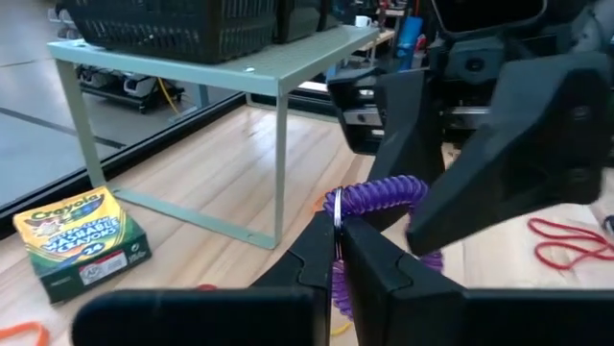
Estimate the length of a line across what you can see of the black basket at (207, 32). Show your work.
Physical span ≈ 15.6 cm
Edge pixels: (80, 31), (272, 31)
Apparent span = 272 - 80 = 192 px
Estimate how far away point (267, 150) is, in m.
0.441
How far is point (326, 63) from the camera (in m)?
0.274
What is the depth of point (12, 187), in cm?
171.0
